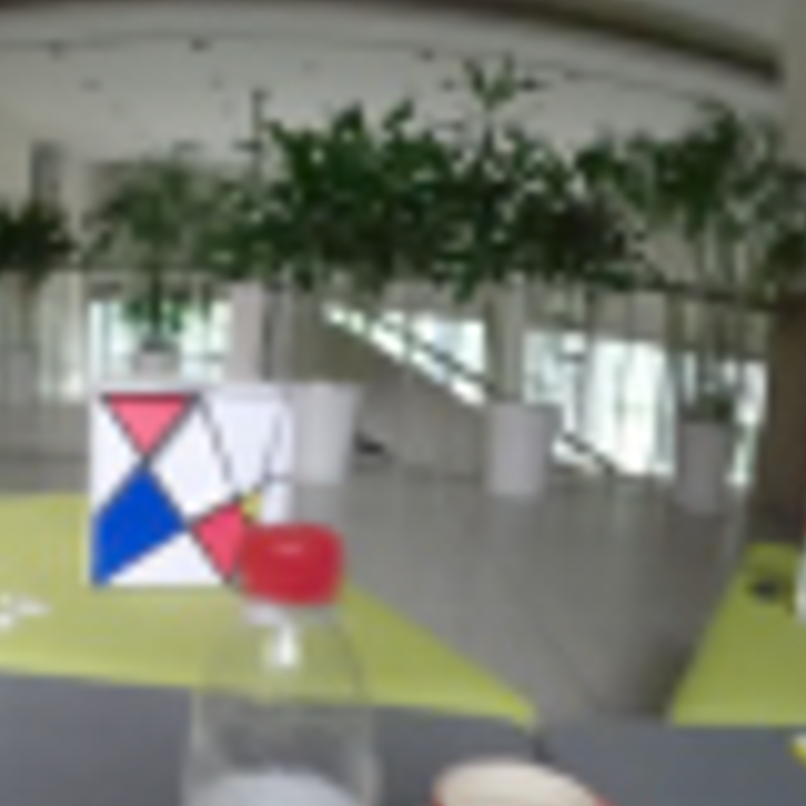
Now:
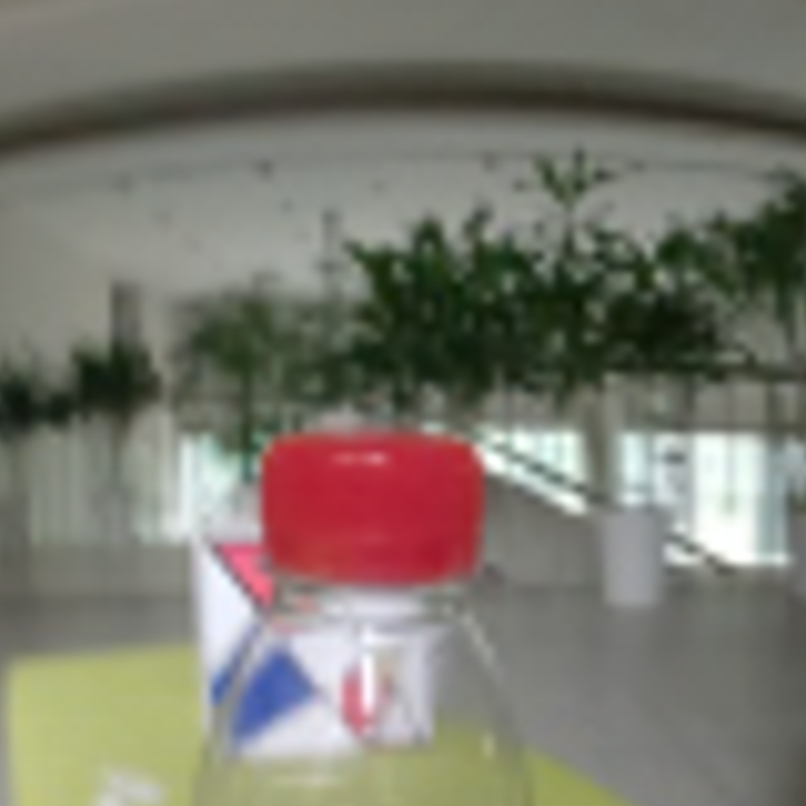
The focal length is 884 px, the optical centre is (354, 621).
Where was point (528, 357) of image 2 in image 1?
[435, 248]
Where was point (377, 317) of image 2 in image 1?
[290, 197]
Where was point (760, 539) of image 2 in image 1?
[649, 446]
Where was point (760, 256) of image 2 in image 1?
[678, 178]
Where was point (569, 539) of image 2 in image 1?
[458, 428]
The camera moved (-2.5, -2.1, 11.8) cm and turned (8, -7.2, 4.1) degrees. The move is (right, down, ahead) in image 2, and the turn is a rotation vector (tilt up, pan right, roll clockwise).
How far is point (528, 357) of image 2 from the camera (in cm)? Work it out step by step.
Same point in image 1: (435, 248)
Lens distortion: too large to triangulate
Depth ≈ 342.8 cm
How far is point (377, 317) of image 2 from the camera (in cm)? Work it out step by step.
Same point in image 1: (290, 197)
Lens distortion: too large to triangulate
Depth ≈ 346.1 cm
